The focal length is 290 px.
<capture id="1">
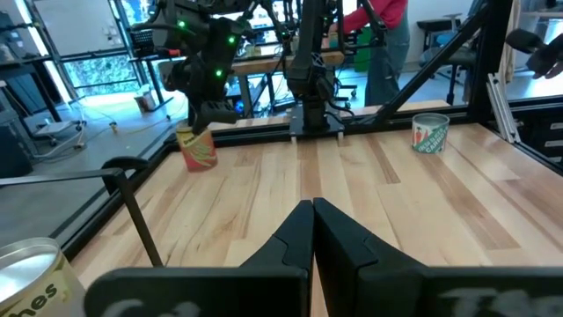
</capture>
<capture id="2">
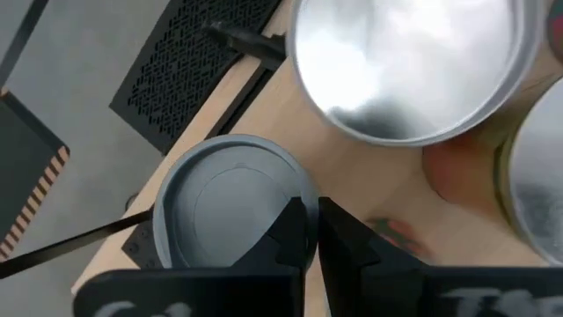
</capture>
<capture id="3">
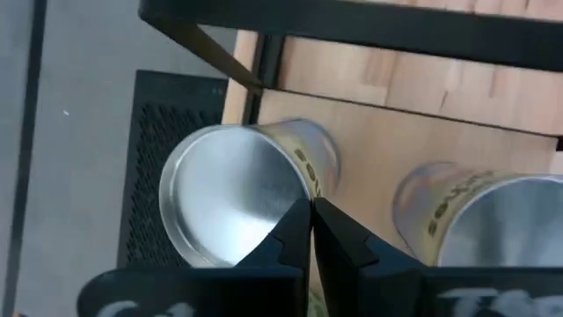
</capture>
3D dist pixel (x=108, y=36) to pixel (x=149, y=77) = 85.6 centimetres
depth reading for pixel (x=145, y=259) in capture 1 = 38.1 centimetres
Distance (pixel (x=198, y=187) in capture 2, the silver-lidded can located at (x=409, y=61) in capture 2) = 9.0 centimetres
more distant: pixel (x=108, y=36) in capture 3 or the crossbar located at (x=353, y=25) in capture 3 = pixel (x=108, y=36) in capture 3
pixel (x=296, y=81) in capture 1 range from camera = 60.3 centimetres
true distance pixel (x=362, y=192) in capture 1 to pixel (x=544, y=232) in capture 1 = 22.4 centimetres
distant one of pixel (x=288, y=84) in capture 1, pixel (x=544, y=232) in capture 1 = pixel (x=288, y=84) in capture 1
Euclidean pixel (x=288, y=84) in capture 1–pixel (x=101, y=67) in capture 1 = 422.6 centimetres
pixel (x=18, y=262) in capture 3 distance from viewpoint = 136.3 centimetres
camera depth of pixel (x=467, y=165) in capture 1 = 48.6 centimetres
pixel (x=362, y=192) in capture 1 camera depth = 45.6 centimetres
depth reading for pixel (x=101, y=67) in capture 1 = 384.2 centimetres
